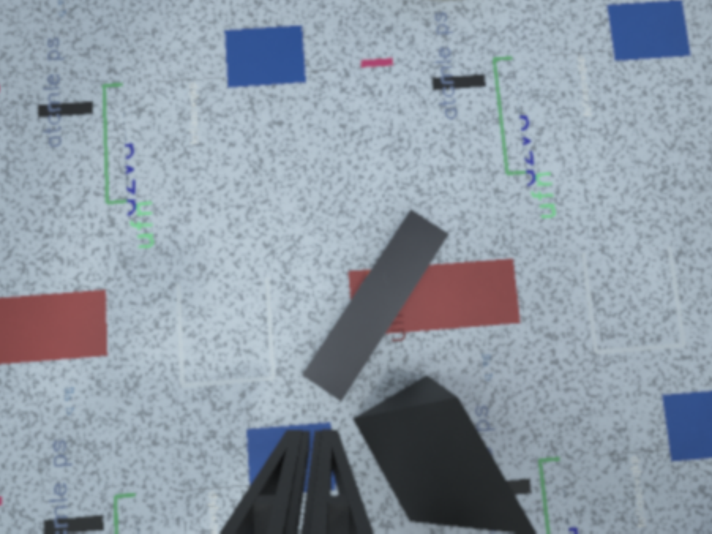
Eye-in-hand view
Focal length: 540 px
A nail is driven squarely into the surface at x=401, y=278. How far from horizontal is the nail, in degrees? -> 90
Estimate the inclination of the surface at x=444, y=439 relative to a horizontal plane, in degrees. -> 59
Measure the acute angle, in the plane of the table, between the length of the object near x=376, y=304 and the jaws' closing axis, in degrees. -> 56
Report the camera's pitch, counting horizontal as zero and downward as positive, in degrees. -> 85
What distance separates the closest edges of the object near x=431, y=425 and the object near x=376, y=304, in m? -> 0.009
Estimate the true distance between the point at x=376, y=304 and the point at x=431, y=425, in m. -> 0.062
